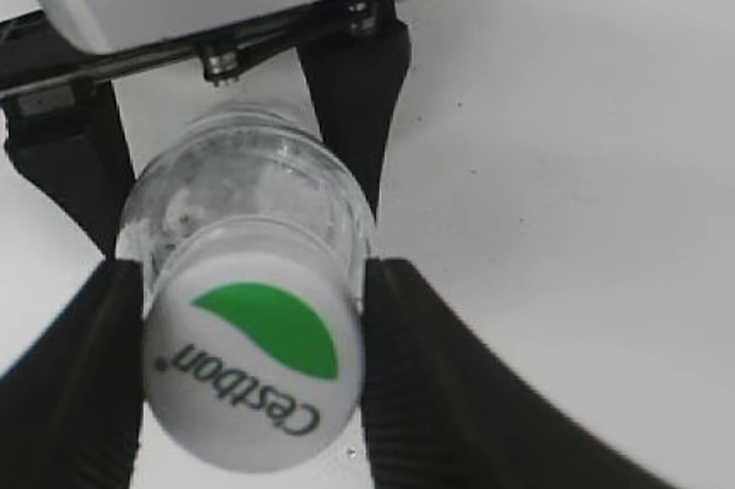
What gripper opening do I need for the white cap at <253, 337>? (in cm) 2.9
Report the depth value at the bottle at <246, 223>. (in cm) 11.9
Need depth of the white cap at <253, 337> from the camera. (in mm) 111
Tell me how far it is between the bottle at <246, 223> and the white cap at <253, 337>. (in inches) 0.7
